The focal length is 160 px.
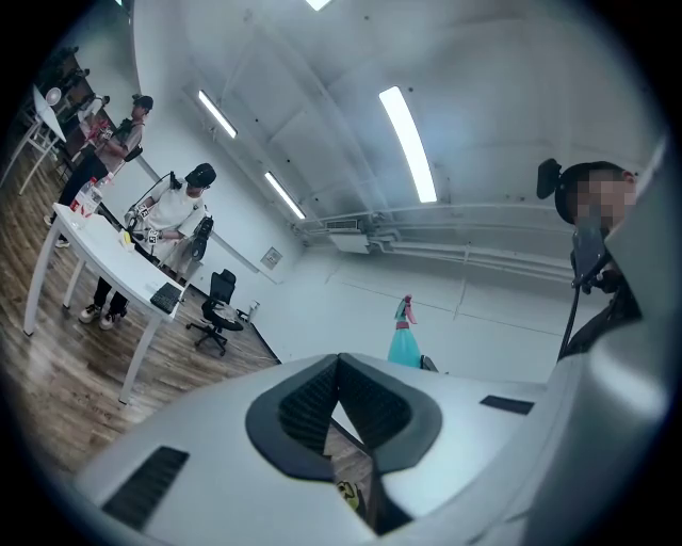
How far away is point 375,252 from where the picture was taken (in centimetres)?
377.4

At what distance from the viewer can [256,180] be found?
398.1 centimetres

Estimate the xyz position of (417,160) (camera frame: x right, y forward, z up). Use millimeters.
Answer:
(833, 1423, 1189)

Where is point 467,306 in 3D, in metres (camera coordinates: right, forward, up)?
(1.939, 2.031, -0.542)

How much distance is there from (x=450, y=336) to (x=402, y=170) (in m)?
2.74

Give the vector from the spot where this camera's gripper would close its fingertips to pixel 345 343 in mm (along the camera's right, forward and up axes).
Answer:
(103, 2626, -1263)

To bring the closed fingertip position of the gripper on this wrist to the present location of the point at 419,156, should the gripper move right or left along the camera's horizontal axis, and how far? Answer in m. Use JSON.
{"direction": "right", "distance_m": 0.830}

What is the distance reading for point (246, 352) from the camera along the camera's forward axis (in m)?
2.69

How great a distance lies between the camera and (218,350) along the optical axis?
6.705ft

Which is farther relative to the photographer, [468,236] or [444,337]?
[468,236]

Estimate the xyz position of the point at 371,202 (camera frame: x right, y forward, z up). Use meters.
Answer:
(0.656, 3.128, 1.427)

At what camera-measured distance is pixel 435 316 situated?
2.23m

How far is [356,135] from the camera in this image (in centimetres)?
222.0

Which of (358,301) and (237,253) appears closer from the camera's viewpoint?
(358,301)

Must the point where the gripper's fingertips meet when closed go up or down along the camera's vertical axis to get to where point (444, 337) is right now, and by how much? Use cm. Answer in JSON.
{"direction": "down", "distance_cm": 90.8}

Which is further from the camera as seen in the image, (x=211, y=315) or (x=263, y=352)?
(x=263, y=352)

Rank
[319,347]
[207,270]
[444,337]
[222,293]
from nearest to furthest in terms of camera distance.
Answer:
[444,337], [222,293], [319,347], [207,270]

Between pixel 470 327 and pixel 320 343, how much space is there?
2.61 m

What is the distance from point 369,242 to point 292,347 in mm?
2837

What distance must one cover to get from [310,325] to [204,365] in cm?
222.2

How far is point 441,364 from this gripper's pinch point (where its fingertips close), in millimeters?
2487

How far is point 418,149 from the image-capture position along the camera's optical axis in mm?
1323

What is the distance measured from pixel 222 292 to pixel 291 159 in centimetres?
321.4

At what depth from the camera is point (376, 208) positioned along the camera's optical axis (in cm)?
324.2

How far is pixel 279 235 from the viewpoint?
16.547 feet

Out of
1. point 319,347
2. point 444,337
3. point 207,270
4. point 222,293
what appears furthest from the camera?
point 207,270

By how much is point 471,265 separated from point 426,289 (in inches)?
36.43
